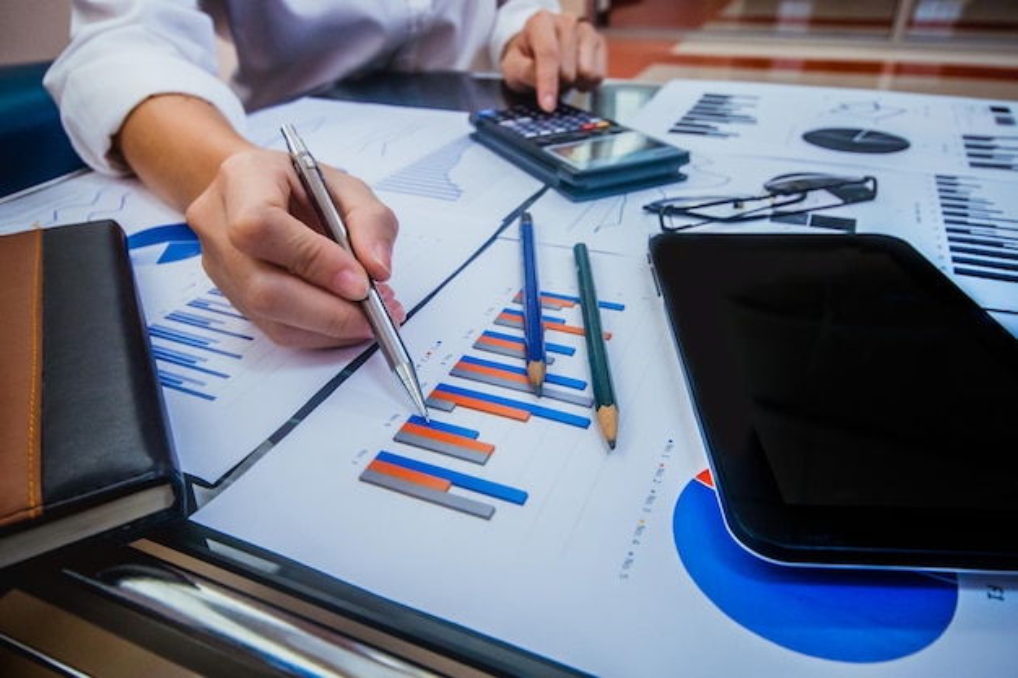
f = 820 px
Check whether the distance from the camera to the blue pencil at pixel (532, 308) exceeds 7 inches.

yes

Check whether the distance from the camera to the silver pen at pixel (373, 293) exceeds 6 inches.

yes

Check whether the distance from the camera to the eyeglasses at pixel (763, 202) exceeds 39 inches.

no

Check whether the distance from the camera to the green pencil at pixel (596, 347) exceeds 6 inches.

yes

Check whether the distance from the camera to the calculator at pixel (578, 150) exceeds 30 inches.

no

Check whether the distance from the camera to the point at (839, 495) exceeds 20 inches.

no

